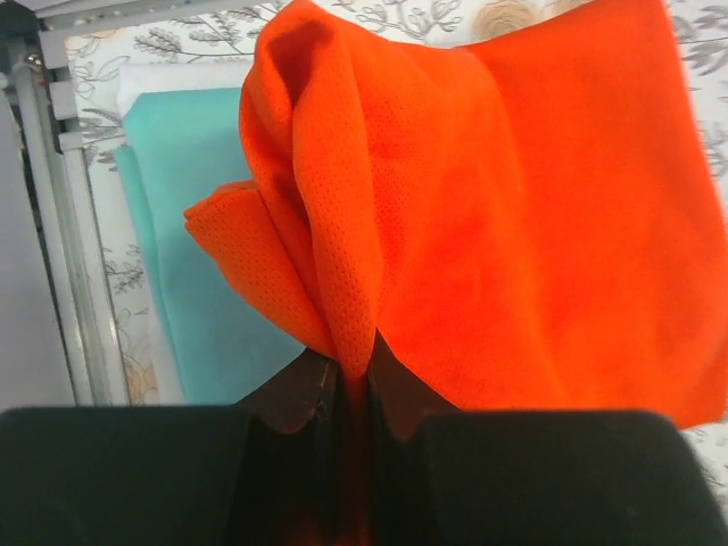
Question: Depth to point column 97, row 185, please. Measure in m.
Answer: 0.242 m

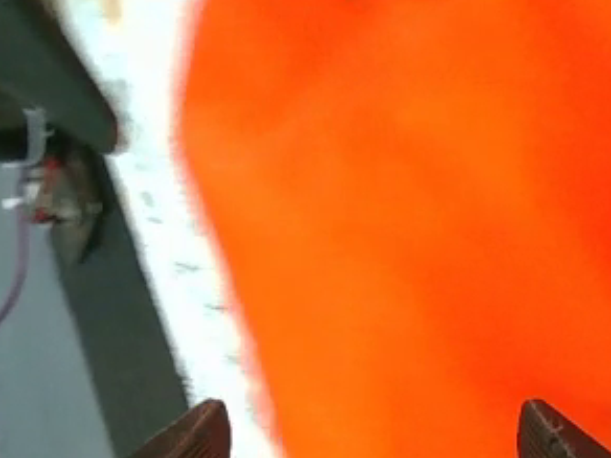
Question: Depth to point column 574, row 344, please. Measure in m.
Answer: 0.188 m

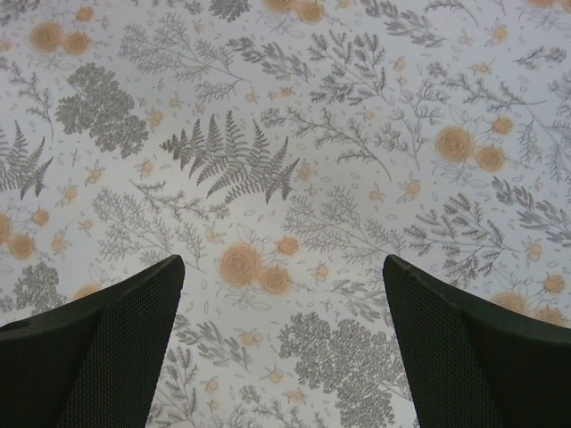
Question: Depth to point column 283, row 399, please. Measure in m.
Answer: 0.359 m

